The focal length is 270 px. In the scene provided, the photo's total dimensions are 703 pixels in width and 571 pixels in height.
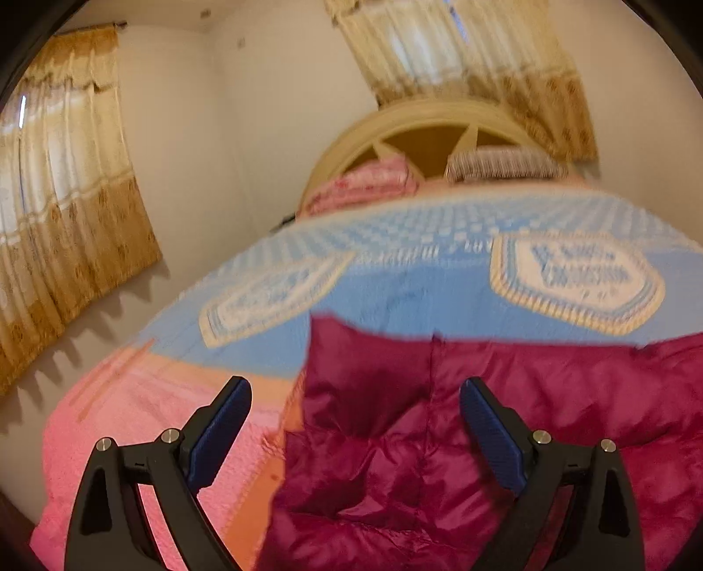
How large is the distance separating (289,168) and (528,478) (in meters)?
2.07

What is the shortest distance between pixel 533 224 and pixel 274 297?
55.7 centimetres

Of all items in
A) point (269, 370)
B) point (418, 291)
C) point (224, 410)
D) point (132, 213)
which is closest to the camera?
point (224, 410)

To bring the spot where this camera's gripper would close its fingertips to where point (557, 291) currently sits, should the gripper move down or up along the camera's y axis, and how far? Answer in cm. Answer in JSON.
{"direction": "up", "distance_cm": 4.9}

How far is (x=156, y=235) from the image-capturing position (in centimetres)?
128.8

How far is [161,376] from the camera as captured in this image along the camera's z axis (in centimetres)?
33.0

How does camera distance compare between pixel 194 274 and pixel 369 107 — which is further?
pixel 194 274

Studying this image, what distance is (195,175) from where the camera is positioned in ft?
5.01

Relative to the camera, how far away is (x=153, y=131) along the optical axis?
3.727 ft

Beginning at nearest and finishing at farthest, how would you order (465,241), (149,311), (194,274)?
(465,241) → (149,311) → (194,274)

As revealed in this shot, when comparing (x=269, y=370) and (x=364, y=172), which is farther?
(x=364, y=172)

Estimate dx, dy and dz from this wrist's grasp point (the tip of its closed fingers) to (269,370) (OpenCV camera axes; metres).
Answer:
(-0.095, 0.042, 0.161)

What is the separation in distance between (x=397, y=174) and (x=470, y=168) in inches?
14.59

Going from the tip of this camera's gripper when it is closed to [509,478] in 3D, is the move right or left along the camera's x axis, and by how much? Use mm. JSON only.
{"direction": "right", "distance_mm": 46}

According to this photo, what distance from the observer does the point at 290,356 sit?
0.31 meters

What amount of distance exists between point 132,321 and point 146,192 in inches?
30.69

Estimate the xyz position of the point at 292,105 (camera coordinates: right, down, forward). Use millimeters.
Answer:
(-434, -1393, 1507)

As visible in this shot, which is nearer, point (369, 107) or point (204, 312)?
point (204, 312)

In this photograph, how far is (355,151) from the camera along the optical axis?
1528 mm

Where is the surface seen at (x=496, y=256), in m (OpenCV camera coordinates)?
(0.230, -0.076, 0.393)

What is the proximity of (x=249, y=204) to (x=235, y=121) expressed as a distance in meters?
0.74

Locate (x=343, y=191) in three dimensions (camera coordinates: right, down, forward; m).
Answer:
(-0.053, -0.542, 1.238)

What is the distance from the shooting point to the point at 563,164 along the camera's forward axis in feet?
3.55

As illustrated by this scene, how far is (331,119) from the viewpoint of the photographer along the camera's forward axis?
58.87 inches

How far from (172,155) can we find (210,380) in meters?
1.82

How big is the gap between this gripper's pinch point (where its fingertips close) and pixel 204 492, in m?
0.18

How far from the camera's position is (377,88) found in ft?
4.21
